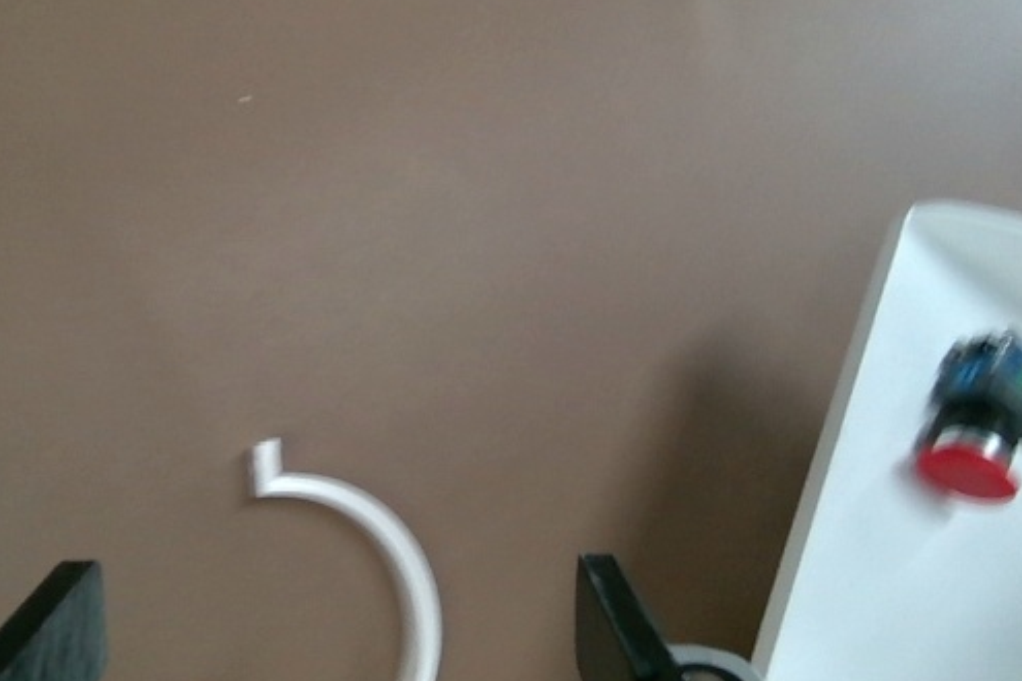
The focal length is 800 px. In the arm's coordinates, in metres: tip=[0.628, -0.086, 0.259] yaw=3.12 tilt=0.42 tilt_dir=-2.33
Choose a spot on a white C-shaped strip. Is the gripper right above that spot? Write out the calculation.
White C-shaped strip: at (271, 481)
Where the gripper would land: (229, 504)
Offset right in the image ≈ 0.020 m
Offset up in the image ≈ 0.010 m
Image right, in the arm's axes = (cos(yaw), sin(yaw)) = (cos(3.12), sin(3.12)) = (-1.000, 0.022)
Image up, in the arm's axes = (-sin(yaw), cos(yaw)) = (-0.022, -1.000)
Move = offset right × image right + offset up × image up = 0.020 × (-1.000, 0.022) + 0.010 × (-0.022, -1.000) = (-0.020, -0.010) m
Target = tip + move = (0.628, -0.086) + (-0.020, -0.010) = (0.608, -0.096) m
Length of the move = √((-0.020)² + (-0.010)²) = 0.022 m
Lined up (within 0.02 m)? 0.022 ≥ 0.02, so no
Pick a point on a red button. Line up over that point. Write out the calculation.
Red button: at (963, 471)
Where the gripper would land: (229, 504)
Offset right in the image ≈ 0.307 m
Offset up in the image ≈ 0.011 m
Image right, in the arm's axes = (cos(yaw), sin(yaw)) = (cos(3.12), sin(3.12)) = (-1.000, 0.022)
Image up, in the arm's axes = (-sin(yaw), cos(yaw)) = (-0.022, -1.000)
Move = offset right × image right + offset up × image up = 0.307 × (-1.000, 0.022) + 0.011 × (-0.022, -1.000) = (-0.307, -0.004) m
Target = tip + move = (0.628, -0.086) + (-0.307, -0.004) = (0.321, -0.090) m
Length of the move = √((-0.307)² + (-0.004)²) = 0.307 m
Lined up to begin with (within 0.02 m)? 0.307 ≥ 0.02, so no
